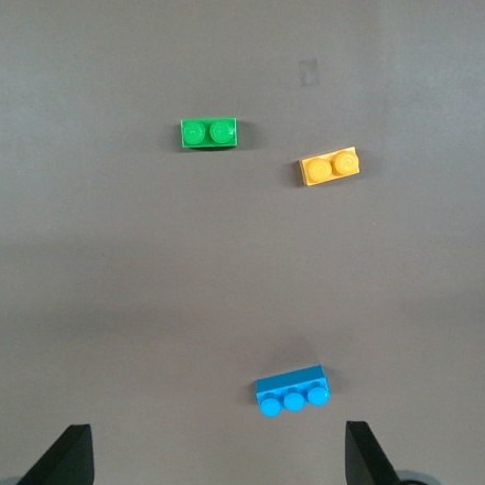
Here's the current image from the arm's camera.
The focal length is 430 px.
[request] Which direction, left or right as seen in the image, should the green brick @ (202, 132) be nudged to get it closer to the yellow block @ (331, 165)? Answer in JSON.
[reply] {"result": "right"}
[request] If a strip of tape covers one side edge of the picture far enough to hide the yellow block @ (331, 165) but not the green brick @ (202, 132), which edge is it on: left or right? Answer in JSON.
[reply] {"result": "right"}
